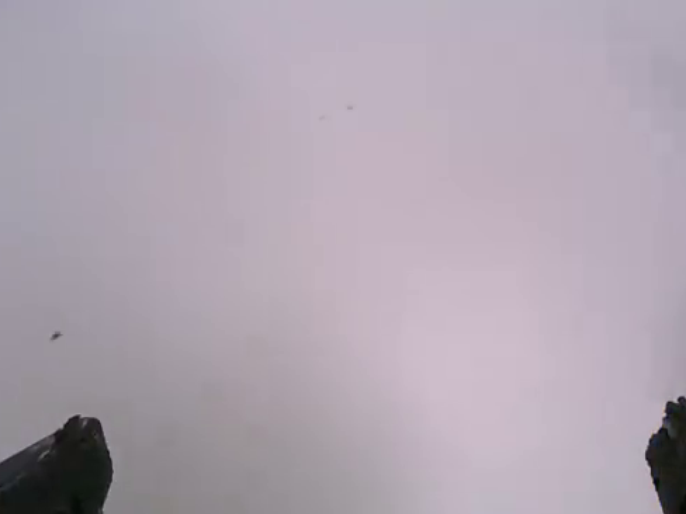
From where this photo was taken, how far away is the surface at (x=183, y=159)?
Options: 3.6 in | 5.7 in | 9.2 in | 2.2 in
9.2 in

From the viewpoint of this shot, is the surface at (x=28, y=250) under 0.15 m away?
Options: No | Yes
No

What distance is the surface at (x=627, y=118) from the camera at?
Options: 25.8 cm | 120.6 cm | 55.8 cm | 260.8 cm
25.8 cm

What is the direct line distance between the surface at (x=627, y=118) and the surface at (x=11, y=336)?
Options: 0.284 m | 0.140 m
0.284 m

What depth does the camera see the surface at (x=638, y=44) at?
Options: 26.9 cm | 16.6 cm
26.9 cm

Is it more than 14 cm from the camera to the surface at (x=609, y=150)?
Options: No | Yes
Yes

